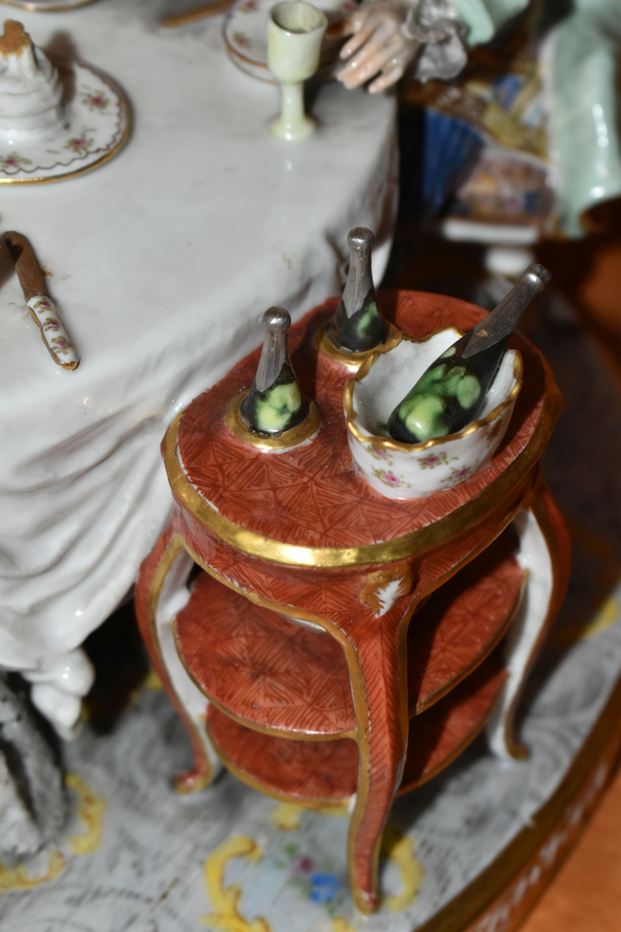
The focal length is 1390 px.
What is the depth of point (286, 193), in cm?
24.2
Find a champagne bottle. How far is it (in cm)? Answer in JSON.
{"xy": [463, 370], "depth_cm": 20.8}
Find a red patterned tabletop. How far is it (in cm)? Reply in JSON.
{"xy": [327, 462], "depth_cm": 21.5}
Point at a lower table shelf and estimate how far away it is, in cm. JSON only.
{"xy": [316, 665], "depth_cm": 24.4}
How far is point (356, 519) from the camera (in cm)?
20.8
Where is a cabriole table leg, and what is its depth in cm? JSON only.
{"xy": [376, 746], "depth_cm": 22.3}
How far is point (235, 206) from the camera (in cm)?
23.9
